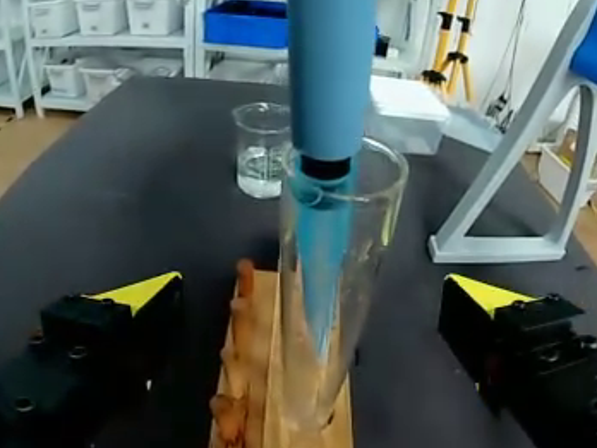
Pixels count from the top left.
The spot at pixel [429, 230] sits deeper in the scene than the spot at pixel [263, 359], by 0.14 metres.
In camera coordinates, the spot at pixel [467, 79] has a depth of 1.73 metres.
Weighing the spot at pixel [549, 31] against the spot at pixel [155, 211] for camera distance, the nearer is the spot at pixel [155, 211].
